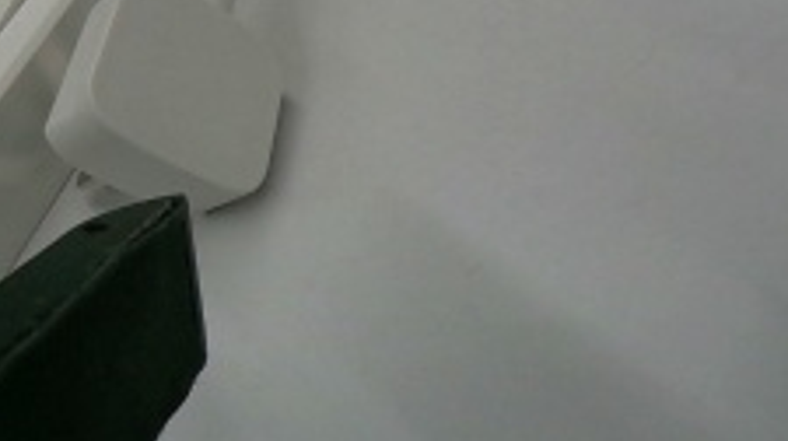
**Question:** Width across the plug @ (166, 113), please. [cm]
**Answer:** about 3.6 centimetres

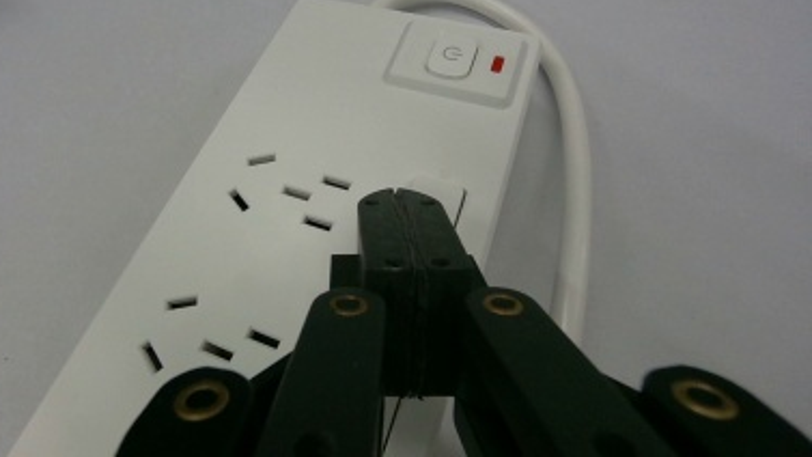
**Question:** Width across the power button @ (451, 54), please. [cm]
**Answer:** about 1.3 centimetres

